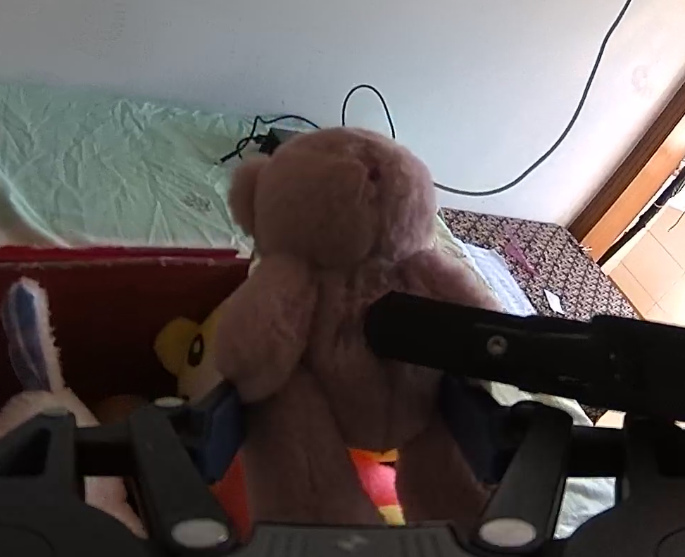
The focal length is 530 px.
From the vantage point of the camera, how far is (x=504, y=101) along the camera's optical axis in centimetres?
94.0

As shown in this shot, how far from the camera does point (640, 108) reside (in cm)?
120.0

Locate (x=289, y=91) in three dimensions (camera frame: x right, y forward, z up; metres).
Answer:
(-0.076, 0.706, 0.263)

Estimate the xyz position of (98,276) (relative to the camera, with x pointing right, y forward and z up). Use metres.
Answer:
(-0.119, 0.236, 0.000)

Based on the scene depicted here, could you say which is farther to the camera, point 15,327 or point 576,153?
point 576,153

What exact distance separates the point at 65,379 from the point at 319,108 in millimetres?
592

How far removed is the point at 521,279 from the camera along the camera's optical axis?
105.4 centimetres

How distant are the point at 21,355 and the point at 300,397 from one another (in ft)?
0.494

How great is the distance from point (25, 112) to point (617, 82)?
1.189 metres

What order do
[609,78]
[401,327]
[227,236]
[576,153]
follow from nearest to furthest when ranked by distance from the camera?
[401,327] → [227,236] → [609,78] → [576,153]

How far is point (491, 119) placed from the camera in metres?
0.963

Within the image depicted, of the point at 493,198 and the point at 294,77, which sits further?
the point at 493,198

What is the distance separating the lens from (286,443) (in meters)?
0.128

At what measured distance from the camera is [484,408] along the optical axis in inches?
4.33

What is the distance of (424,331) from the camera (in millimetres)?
125

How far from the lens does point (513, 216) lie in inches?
51.54

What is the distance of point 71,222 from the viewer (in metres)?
0.410

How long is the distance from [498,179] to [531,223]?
26.5cm

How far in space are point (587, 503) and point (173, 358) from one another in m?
0.430

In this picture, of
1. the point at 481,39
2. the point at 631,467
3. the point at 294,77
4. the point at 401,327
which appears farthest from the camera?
the point at 481,39

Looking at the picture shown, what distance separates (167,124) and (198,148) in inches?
2.10

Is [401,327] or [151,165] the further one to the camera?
[151,165]

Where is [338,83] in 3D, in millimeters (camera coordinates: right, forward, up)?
(-6, 737, 287)
